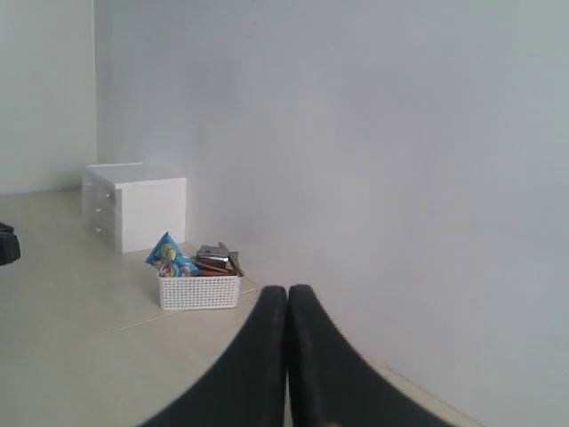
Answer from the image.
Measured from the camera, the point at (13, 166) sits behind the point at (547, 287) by 1402mm.
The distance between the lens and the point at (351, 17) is 922mm.
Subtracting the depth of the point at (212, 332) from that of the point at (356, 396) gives -983mm.
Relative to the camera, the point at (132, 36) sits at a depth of 1790mm.
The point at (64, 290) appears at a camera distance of 1210mm.
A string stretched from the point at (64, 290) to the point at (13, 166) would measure 1174mm.
